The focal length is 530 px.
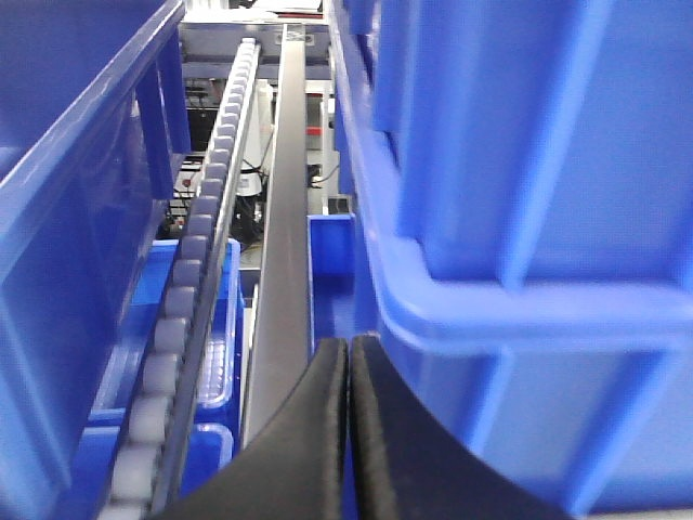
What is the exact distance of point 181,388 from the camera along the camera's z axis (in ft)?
1.20

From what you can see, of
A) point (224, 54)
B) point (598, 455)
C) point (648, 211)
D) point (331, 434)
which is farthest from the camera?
point (224, 54)

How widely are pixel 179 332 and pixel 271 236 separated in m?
0.12

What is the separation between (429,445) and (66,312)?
27.4 cm

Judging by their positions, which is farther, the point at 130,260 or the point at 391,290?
the point at 130,260

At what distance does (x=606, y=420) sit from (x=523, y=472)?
4.6 centimetres

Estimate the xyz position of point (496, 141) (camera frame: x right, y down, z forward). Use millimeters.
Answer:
(45, -30, 159)

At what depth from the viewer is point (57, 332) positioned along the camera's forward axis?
28.1cm

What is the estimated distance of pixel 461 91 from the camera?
15.1 centimetres

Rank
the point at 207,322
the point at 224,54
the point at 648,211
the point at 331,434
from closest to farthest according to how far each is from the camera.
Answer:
1. the point at 331,434
2. the point at 648,211
3. the point at 207,322
4. the point at 224,54

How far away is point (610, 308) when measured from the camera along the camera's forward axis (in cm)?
17.9

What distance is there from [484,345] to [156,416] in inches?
9.70

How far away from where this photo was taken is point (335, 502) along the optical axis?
6.0 centimetres

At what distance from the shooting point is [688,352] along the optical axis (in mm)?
199

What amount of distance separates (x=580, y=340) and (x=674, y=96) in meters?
0.08

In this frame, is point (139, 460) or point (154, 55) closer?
point (139, 460)

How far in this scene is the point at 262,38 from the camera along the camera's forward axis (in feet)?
3.13

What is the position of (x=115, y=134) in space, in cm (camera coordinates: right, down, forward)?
(-16.4, -7.7, 38.2)

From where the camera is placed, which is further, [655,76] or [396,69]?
[396,69]

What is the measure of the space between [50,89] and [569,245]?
575 millimetres

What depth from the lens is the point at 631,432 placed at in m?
0.23

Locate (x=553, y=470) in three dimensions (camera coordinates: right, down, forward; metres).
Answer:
(0.096, 0.105, 0.249)

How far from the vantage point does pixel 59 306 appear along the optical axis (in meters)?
0.28
